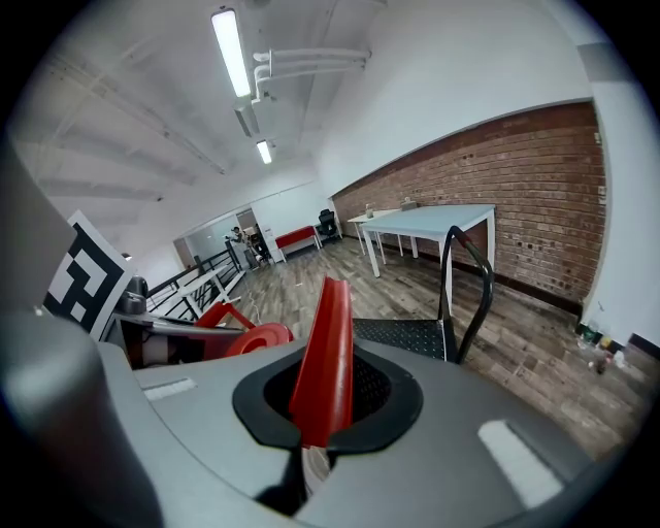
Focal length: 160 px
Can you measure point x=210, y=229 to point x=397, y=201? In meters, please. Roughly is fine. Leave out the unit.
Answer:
6.0
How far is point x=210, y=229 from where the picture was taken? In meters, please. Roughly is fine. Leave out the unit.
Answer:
4.8
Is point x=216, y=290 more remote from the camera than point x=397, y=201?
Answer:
Yes.
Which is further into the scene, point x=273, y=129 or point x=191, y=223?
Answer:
point x=191, y=223
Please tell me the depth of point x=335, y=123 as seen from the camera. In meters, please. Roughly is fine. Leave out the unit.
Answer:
2.4
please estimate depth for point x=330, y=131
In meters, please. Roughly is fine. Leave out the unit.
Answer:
2.7
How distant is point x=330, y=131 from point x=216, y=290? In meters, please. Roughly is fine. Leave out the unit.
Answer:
4.6
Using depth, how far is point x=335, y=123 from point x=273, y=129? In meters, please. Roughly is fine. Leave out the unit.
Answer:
1.4
